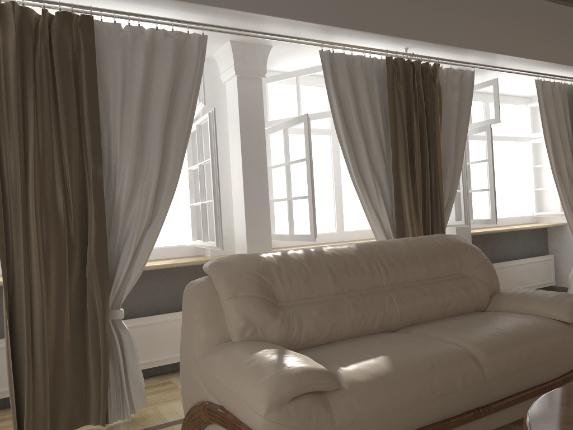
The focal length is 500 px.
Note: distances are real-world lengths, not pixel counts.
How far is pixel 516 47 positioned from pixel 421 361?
3288 mm

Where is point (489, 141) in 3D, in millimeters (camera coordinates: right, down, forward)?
(1858, -667, 4534)

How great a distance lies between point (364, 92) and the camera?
360cm

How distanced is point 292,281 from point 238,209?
1.31 m

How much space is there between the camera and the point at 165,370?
3.55 metres

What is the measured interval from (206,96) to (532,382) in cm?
284

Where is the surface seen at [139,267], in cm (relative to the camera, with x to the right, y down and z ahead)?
(-82, 29, 276)

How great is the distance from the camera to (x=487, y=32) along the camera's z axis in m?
4.03

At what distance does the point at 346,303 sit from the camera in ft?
8.06

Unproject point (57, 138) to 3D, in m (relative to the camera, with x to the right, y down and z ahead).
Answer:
(-1.17, -0.39, 2.54)

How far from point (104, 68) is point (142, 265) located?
1102 millimetres

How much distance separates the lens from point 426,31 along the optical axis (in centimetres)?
369

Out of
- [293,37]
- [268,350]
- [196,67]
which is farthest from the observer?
[293,37]

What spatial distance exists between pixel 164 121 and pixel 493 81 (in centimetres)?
323

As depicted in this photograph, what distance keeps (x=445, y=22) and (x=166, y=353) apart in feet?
10.5

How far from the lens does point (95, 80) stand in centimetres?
262

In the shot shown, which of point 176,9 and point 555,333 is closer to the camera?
point 555,333

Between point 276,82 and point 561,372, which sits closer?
point 561,372

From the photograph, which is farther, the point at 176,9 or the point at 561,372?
the point at 176,9

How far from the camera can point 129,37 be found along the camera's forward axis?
2.79 meters

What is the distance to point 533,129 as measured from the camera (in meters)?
5.92

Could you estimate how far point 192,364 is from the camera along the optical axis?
2.21 meters

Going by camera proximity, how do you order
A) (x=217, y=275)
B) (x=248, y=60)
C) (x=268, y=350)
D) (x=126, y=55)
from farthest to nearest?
(x=248, y=60), (x=126, y=55), (x=217, y=275), (x=268, y=350)
